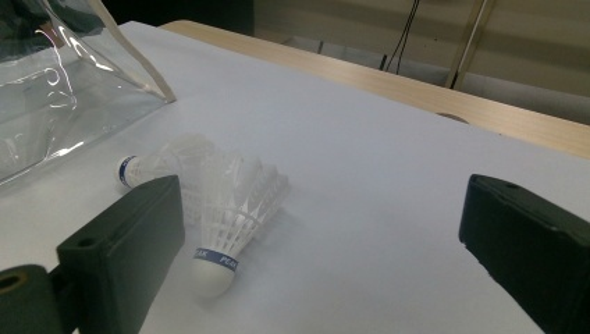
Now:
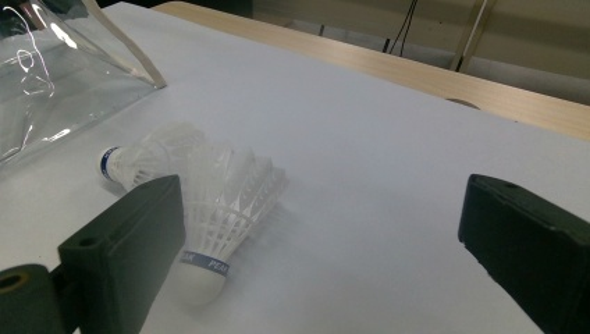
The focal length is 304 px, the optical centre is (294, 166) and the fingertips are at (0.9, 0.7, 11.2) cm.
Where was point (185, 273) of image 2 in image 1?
[199, 268]
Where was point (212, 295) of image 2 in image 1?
[222, 289]
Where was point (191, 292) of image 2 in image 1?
[203, 285]
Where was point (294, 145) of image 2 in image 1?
[296, 155]
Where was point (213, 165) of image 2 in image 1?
[224, 171]
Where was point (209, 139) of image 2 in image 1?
[220, 149]
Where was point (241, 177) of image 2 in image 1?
[249, 182]
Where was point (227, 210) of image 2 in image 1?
[236, 212]
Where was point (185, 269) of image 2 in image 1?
[199, 264]
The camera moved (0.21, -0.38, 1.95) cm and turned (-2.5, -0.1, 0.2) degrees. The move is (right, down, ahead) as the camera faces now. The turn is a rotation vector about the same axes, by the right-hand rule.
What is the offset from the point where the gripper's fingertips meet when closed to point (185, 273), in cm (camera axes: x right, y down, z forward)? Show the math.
Match in image 1: (199, 268)
Lens distortion: small
Without the rotation = (199, 268) rotated by (2.5, 0.1, -0.2) degrees = (201, 254)
Disparity in y = 254 − 273 = -19 px
Pixels from centre = 254 − 166 = 88 px
Depth = (focal length × move down − pixels from centre × move ahead) / disparity = (304 × (-0.38) − 88 × 1.95) / (-19) = (-115.52 − 171.6) / (-19) = -287.12 / (-19) = 15.1 cm
Right of the camera = (x − centre x) × depth / focal length = (185 − 294) × 15.1 / 304 = -5.4 cm
Down from the camera = (y − centre y) × depth / focal length = (273 − 166) × 15.1 / 304 = 5.3 cm
Offset = (right, down, depth) − fingertips = (-5.4, 5.3, 15.1) − (0.9, 0.7, 11.2) = (-6.3, 4.6, 3.9) cm
Would the fingertips close on that exact spot? no
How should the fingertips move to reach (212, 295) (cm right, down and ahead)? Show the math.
Match in image 1: (222, 289)
Lens distortion: small
Without the rotation = (222, 289) rotated by (2.5, 0.1, -0.2) degrees = (224, 274)
Disparity in y = 274 − 295 = -21 px
Pixels from centre = 274 − 166 = 108 px
Depth = (focal length × move down − pixels from centre × move ahead) / disparity = (304 × (-0.38) − 108 × 1.95) / (-21) = (-115.52 − 210.6) / (-21) = -326.12 / (-21) = 15.5 cm
Right of the camera = (x − centre x) × depth / focal length = (212 − 294) × 15.5 / 304 = -4.2 cm
Down from the camera = (y − centre y) × depth / focal length = (295 − 166) × 15.5 / 304 = 6.6 cm
Offset = (right, down, depth) − fingertips = (-4.2, 6.6, 15.5) − (0.9, 0.7, 11.2) = (-5.1, 5.9, 4.3) cm
Would the fingertips close on that exact spot? no
